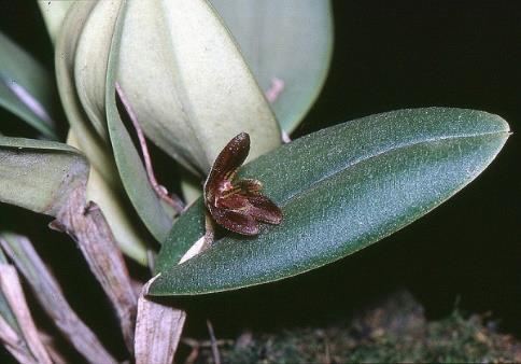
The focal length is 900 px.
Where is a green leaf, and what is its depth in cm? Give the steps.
Position in the image: (337, 195)
Opposite edges: (150, 292), (498, 117)
Apparent size = sqrt((498 - 150)^2 + (292 - 117)^2) = 390 px
True size ≈ 7.5 cm
Distance = focal length * true size / apparent size = 900 * 7.5 / 390 = 17.3 cm
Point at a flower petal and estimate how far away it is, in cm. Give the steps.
Position in the image: (229, 159)
Opposite edges: (205, 190), (248, 135)
Apparent size = sqrt((248 - 205)^2 + (190 - 135)^2) = 70 px
True size ≈ 1.4 cm
Distance = focal length * true size / apparent size = 900 * 1.4 / 70 = 18.0 cm
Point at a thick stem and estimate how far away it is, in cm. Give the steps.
Position in the image: (100, 256)
Opposite edges: (72, 192), (132, 351)
Apparent size = sqrt((132 - 72)^2 + (351 - 192)^2) = 170 px
True size ≈ 3.9 cm
Distance = focal length * true size / apparent size = 900 * 3.9 / 170 = 20.6 cm
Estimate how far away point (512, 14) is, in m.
0.268
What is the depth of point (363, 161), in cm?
17.7
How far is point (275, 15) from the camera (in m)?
0.230
